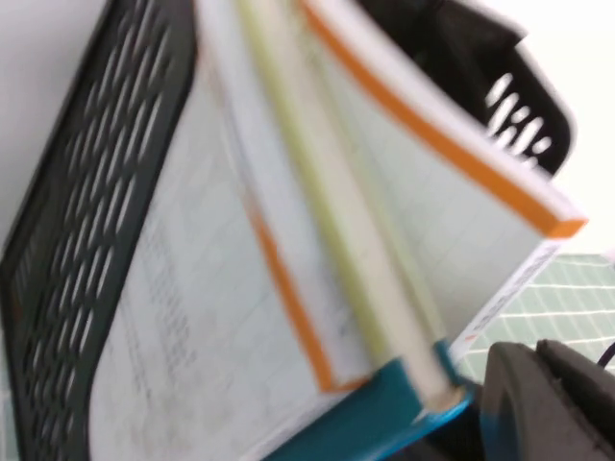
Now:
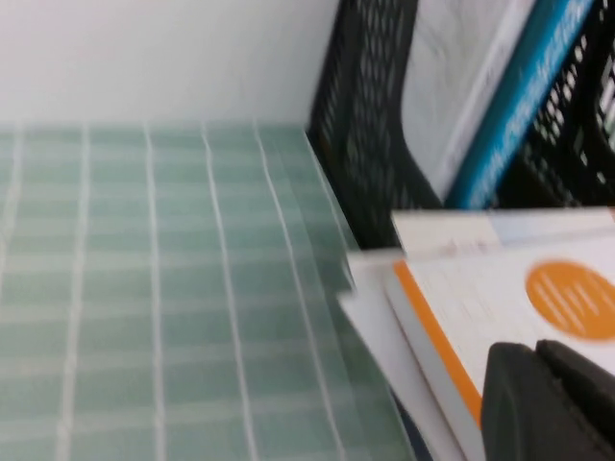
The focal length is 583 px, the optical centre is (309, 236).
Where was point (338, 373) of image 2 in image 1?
out of view
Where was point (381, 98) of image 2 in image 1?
[81, 352]
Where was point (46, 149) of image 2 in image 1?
out of view
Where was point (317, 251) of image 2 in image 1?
out of view
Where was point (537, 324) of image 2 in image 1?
out of view
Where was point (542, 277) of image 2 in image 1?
out of view
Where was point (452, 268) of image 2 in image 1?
out of view
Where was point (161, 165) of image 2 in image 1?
out of view
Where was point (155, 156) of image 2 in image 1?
out of view
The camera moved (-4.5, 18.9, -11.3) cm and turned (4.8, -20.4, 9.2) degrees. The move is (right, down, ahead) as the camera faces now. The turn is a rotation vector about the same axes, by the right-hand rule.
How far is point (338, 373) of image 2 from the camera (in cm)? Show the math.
Match in image 1: out of view, so can't triangulate
Depth ≈ 37.4 cm
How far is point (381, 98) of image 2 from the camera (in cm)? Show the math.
Match in image 1: (81, 352)
Lens distortion: small
With the camera's turn undone = (81, 352) rotated by (-4.8, 20.4, -9.2) degrees = (320, 412)
Disparity in y = 412 − 98 = 314 px
Pixels from centre = 412 − 236 = 176 px
Depth = (focal length × move down − pixels from centre × move ahead) ÷ disparity = (583 × 18.9 − 176 × (-11.3)) ÷ 314 = (11018.7 − (-1988.8)) ÷ 314 = 13007.5 ÷ 314 = 41.4 cm
